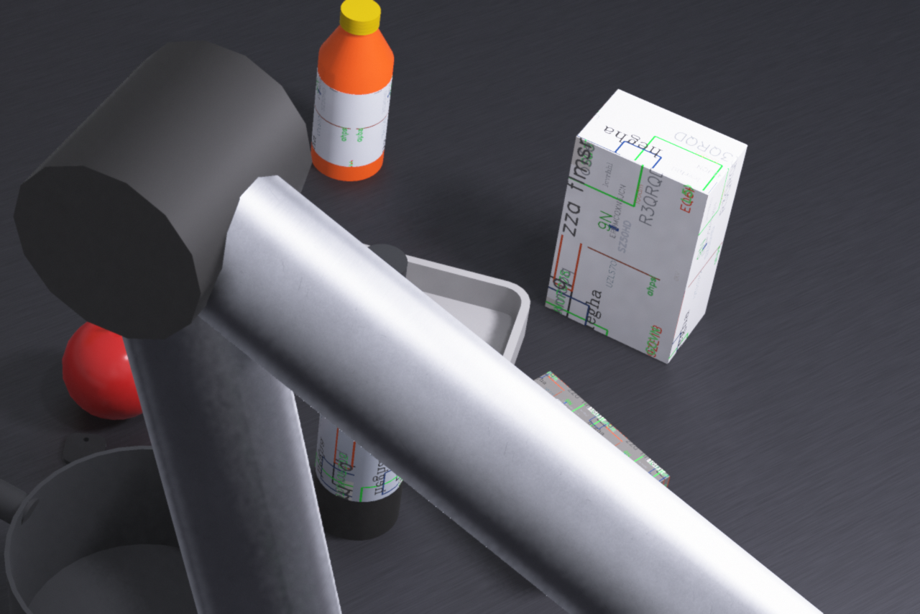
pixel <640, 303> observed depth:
5.5 feet
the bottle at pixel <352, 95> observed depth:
5.7 feet
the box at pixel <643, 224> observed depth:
5.3 feet
